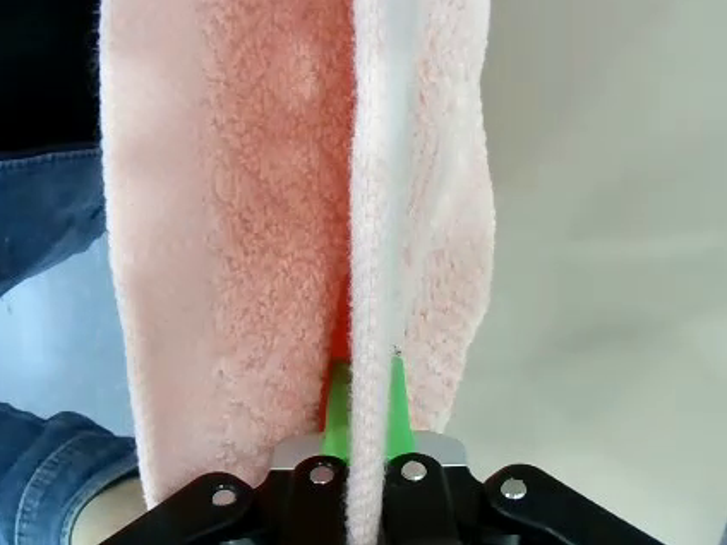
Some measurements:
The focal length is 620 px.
Quick one: depth of pixel (590, 11)?
A) 827 mm
B) 1586 mm
C) 3041 mm
D) 432 mm
Answer: D
Quick one: depth of pixel (662, 101)?
A) 435 mm
B) 255 mm
Answer: A
Quick one: depth of pixel (696, 508)?
A) 961 mm
B) 519 mm
Answer: B
Quick one: depth of pixel (523, 333)?
A) 3997 mm
B) 522 mm
C) 1028 mm
D) 2027 mm
Answer: B
Quick one: depth of pixel (520, 220)?
A) 496 mm
B) 245 mm
Answer: A
Quick one: depth of pixel (491, 149)?
A) 801 mm
B) 487 mm
C) 1319 mm
Answer: B
What's the depth of pixel (712, 57) in this frame?
A) 229 mm
B) 413 mm
C) 1343 mm
D) 744 mm
Answer: B
